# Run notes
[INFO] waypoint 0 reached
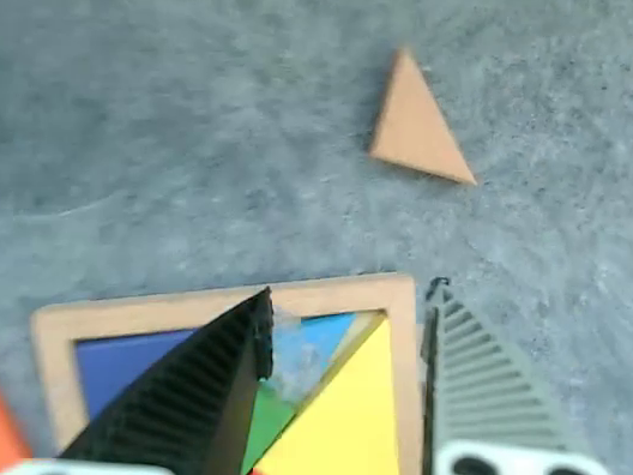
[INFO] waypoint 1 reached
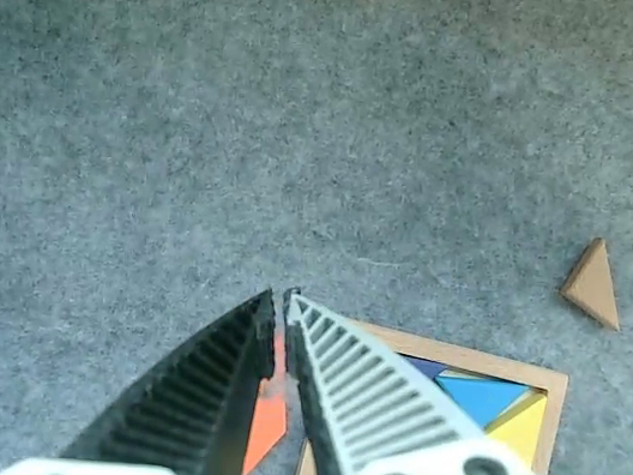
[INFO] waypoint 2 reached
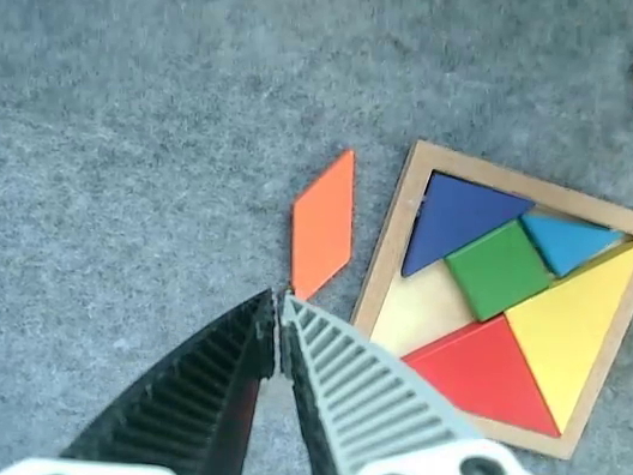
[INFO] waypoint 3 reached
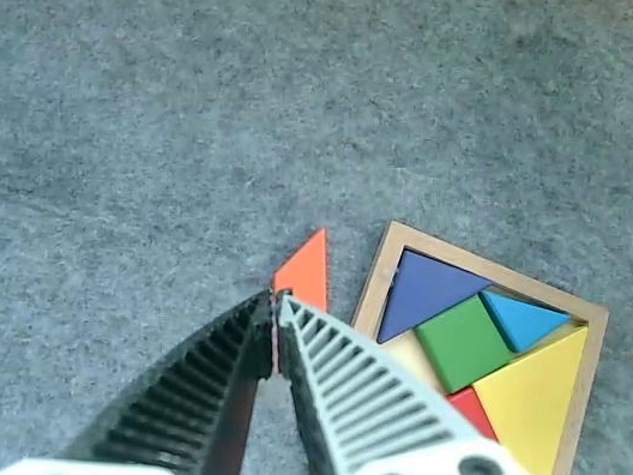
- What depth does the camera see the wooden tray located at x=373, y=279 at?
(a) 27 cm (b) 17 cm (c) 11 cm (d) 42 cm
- a
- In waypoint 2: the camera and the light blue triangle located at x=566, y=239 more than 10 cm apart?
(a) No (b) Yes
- b
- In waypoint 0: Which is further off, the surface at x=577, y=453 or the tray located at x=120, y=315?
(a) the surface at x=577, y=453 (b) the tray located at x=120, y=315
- b
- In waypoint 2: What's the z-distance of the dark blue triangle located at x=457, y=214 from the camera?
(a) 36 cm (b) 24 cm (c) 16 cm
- b
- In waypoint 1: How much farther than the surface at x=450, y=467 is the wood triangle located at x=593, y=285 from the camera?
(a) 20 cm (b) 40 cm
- a
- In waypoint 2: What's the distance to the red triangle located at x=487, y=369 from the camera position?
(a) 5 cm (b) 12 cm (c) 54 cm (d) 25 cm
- d
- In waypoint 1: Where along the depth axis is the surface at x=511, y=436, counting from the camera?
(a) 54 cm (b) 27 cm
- b
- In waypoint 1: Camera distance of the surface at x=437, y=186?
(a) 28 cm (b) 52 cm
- a
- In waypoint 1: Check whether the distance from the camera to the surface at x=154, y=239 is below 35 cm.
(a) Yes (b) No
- a
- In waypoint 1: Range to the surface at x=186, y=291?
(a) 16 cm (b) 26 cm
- b
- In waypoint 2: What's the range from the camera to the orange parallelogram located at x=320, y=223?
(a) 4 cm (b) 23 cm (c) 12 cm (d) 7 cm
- b
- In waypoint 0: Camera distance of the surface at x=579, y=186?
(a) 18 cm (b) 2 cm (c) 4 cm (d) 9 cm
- a
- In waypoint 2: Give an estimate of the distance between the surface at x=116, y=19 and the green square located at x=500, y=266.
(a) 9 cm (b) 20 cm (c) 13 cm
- b
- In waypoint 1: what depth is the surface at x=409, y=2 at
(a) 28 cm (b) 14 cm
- a
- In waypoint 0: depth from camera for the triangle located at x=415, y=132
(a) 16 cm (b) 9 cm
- a
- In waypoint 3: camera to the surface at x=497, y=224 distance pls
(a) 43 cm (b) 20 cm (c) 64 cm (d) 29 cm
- d
